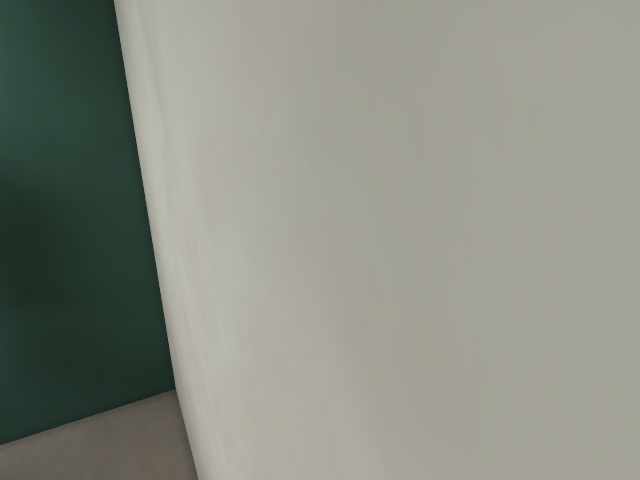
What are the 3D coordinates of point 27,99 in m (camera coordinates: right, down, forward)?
(-0.933, -0.448, 1.232)

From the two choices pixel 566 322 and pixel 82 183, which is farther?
pixel 82 183

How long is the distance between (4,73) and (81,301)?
0.849 metres

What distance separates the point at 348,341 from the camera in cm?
19.6

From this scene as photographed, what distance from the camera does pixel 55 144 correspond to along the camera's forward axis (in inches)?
51.71

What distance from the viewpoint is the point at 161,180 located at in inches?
34.25

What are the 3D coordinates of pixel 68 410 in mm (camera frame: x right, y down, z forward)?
(-1126, 763, 1727)

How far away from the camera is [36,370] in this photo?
158.9 cm

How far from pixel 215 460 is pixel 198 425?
277 millimetres

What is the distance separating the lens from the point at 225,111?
1.057 feet

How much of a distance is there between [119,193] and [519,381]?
1.604m

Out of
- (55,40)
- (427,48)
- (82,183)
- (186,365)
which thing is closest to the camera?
(427,48)

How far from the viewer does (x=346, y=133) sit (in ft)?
0.541

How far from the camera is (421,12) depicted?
117 millimetres

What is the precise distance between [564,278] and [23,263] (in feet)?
5.731

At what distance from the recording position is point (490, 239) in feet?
0.356

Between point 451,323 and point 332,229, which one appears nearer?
point 451,323

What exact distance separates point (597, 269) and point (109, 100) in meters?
1.558

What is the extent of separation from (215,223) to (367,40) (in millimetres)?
325

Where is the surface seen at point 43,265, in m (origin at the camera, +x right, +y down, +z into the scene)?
(-1.035, 0.095, 1.445)

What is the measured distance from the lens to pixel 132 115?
1.373m

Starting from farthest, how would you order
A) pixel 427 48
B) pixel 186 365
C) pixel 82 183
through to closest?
pixel 82 183, pixel 186 365, pixel 427 48

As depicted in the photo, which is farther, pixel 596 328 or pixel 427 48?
pixel 427 48
